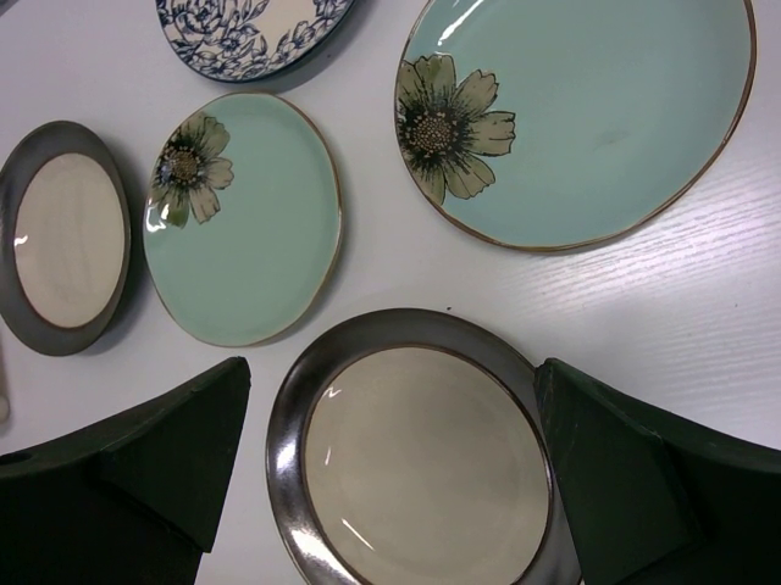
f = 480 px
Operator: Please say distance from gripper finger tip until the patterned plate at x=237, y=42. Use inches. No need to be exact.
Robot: The gap between the jaw tips and the patterned plate at x=237, y=42 is about 14 in.
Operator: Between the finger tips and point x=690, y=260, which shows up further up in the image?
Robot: Point x=690, y=260 is further up in the image.
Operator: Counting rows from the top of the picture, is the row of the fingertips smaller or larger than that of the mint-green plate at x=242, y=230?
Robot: The row number is larger for the fingertips.
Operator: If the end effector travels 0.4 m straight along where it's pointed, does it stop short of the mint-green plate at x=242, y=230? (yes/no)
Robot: No
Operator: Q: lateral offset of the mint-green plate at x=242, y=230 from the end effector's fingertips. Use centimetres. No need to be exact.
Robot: The lateral offset of the mint-green plate at x=242, y=230 from the gripper fingertips is 12 cm left.
